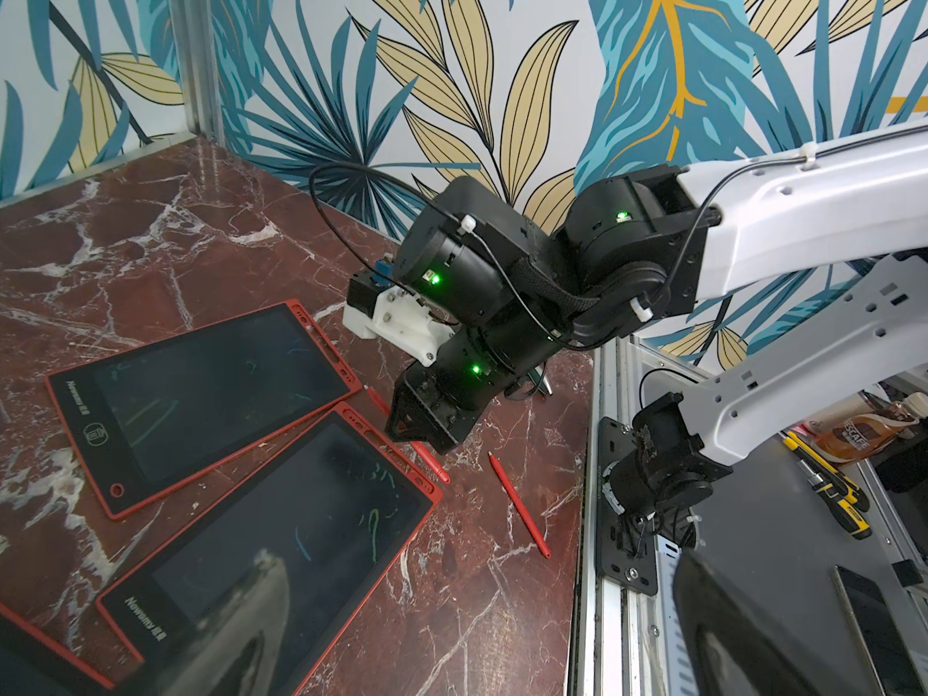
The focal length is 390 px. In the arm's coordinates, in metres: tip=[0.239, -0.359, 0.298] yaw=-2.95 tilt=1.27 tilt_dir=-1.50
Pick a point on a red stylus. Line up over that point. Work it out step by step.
Red stylus: pixel (501, 474)
Spot straight below the gripper: (340, 690)
Offset right in the picture ≈ 0.135 m
Offset up in the picture ≈ 0.181 m
Picture right, in the arm's axes = (cos(yaw), sin(yaw)) = (cos(-2.95), sin(-2.95)) = (-0.982, -0.190)
Picture up, in the arm's axes = (-sin(yaw), cos(yaw)) = (0.190, -0.982)
Move = offset right × picture right + offset up × picture up = 0.135 × (-0.982, -0.190) + 0.181 × (0.190, -0.982) = (-0.098, -0.203) m
Target = tip + move = (0.239, -0.359) + (-0.098, -0.203) = (0.141, -0.562) m
Distance to move = √((-0.098)² + (-0.203)²) = 0.225 m
Already lined up (within 0.02 m)? 0.225 ≥ 0.02, so no
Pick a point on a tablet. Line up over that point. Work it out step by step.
Tablet: pixel (169, 407)
Spot straight below the gripper: (340, 690)
Offset right in the picture ≈ -0.196 m
Offset up in the picture ≈ 0.182 m
Picture right, in the arm's axes = (cos(yaw), sin(yaw)) = (cos(-2.95), sin(-2.95)) = (-0.982, -0.190)
Picture up, in the arm's axes = (-sin(yaw), cos(yaw)) = (0.190, -0.982)
Move = offset right × picture right + offset up × picture up = -0.196 × (-0.982, -0.190) + 0.182 × (0.190, -0.982) = (0.227, -0.141) m
Target = tip + move = (0.239, -0.359) + (0.227, -0.141) = (0.466, -0.500) m
Distance to move = √(0.227² + (-0.141)²) = 0.267 m
Already lined up (within 0.02 m)? 0.267 ≥ 0.02, so no
